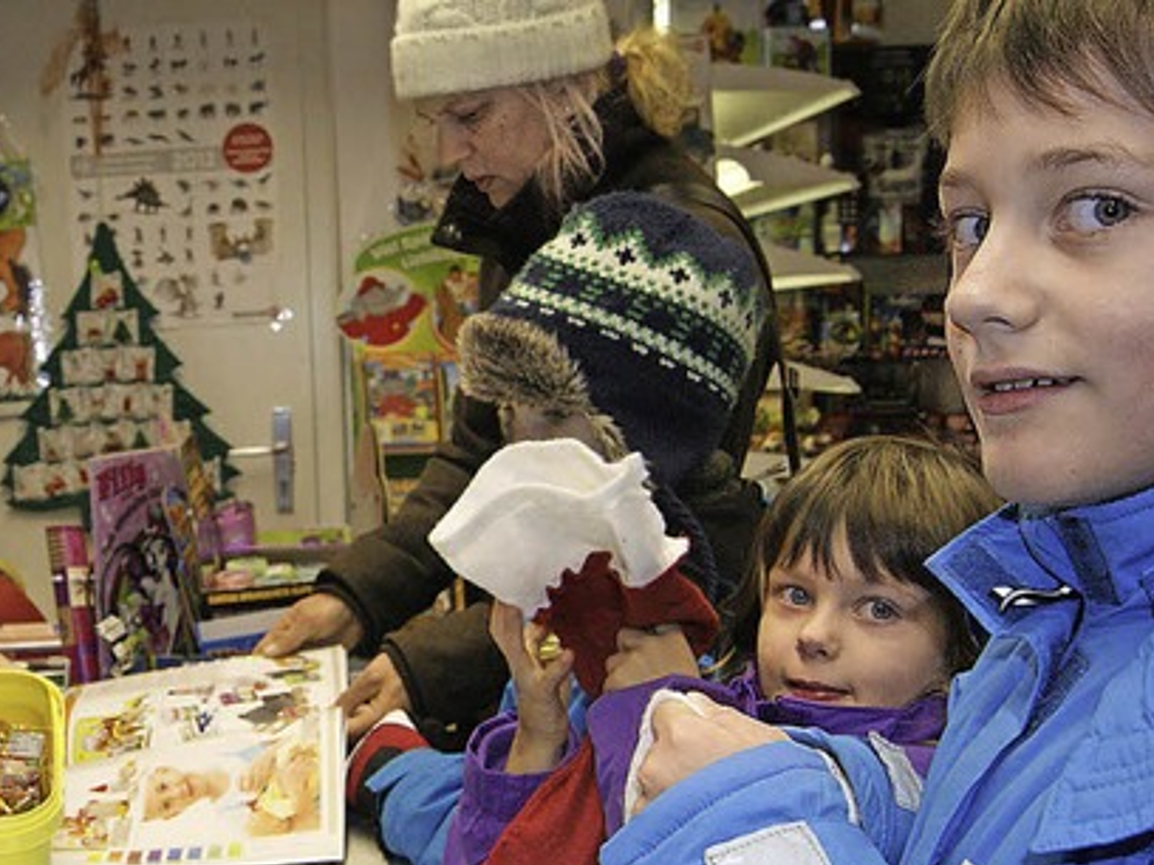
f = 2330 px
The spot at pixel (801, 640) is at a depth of 1739 millimetres.
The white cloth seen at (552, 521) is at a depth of 1577 millimetres.
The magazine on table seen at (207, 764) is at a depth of 2024 millimetres.
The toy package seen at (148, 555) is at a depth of 2404 millimetres.
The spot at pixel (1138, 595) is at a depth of 1300 millimetres.
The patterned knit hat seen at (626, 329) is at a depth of 1733 millimetres.
